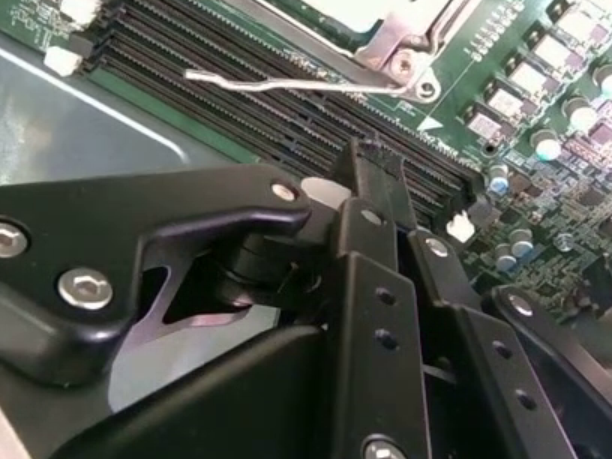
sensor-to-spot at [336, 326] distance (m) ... 0.087
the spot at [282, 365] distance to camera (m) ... 0.082
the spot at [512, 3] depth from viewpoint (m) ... 0.173
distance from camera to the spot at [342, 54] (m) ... 0.188
